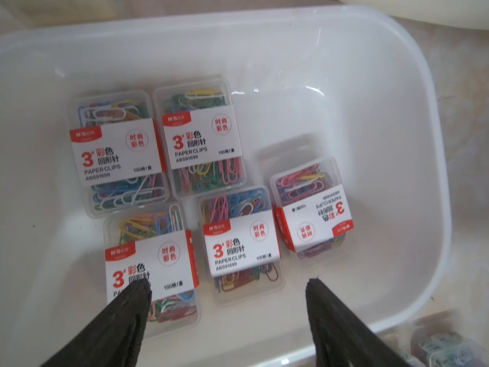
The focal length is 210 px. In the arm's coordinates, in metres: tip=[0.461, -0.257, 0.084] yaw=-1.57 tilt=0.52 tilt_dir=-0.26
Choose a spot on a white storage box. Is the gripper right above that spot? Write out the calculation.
White storage box: pixel (326, 73)
Going straight down, the gripper lands at: (214, 265)
Gap right in the picture ≈ 0.081 m
Gap up in the picture ≈ 0.122 m
Picture right, in the arm's axes = (cos(yaw), sin(yaw)) = (cos(-1.57), sin(-1.57)) = (0.001, -1.000)
Picture up, in the arm's axes = (-sin(yaw), cos(yaw)) = (1.000, 0.001)
Move = gap right * picture right + gap up * picture up = 0.081 * (0.001, -1.000) + 0.122 * (1.000, 0.001) = (0.122, -0.081) m
Goal = tip + move = (0.461, -0.257) + (0.122, -0.081) = (0.583, -0.338) m
Distance to move = sqrt(0.122^2 + (-0.081)^2) = 0.146 m
Lined up (within 0.02 m)? 0.146 >= 0.02, so no
